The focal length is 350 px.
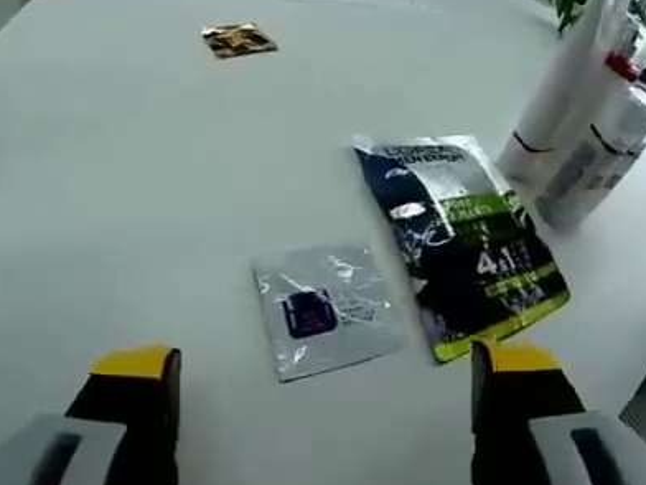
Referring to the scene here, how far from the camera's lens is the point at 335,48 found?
0.323 meters

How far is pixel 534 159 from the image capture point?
23.5cm

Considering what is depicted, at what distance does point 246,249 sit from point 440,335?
0.363ft

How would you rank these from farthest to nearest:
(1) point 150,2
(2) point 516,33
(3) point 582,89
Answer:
(2) point 516,33, (1) point 150,2, (3) point 582,89

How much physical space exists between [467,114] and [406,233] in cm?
17.5

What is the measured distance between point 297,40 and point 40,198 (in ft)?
0.949

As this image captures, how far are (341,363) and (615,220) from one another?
0.311 m

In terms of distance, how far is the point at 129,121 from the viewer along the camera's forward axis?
0.704 ft

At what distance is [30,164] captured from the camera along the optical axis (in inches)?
6.91

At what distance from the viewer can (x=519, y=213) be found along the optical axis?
0.743 ft

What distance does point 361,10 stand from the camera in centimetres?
41.1

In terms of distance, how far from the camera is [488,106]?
31.7 cm

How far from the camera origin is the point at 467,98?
1.038 feet

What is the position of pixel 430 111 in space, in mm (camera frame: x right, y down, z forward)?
(98, -115, 286)

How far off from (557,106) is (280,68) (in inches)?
9.25

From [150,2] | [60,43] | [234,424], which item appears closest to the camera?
[234,424]

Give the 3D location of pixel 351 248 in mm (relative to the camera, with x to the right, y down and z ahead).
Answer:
(16, 3, 192)

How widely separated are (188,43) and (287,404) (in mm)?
325

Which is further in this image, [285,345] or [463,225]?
[463,225]

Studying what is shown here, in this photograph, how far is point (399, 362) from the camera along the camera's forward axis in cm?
16.1

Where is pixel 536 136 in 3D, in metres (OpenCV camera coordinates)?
(0.162, -0.074, 0.218)

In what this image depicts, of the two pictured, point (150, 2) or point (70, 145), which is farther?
point (150, 2)
